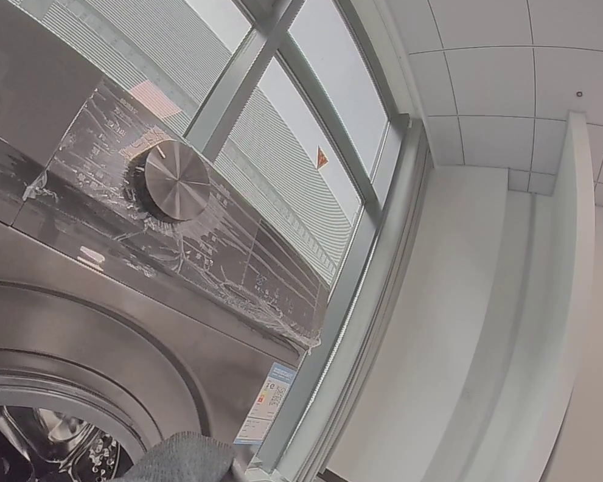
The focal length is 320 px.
[request] What's the camera's distance to the point at (406,31)? Answer in a sentence.
[reply] The camera is 204 cm from the point at (406,31).
[request] What's the camera's distance to the point at (280,154)? Answer in a sentence.
[reply] The camera is 158 cm from the point at (280,154).
[request] What's the camera's distance to the point at (345,310)? Answer in a sentence.
[reply] The camera is 219 cm from the point at (345,310).
[request] What's the camera's distance to the point at (210,9)? Answer in a sentence.
[reply] The camera is 114 cm from the point at (210,9).
[request] What's the camera's distance to the point at (353,200)? Answer in a sentence.
[reply] The camera is 236 cm from the point at (353,200).
[request] What's the camera's distance to the point at (448,160)? Answer in a sentence.
[reply] The camera is 306 cm from the point at (448,160).
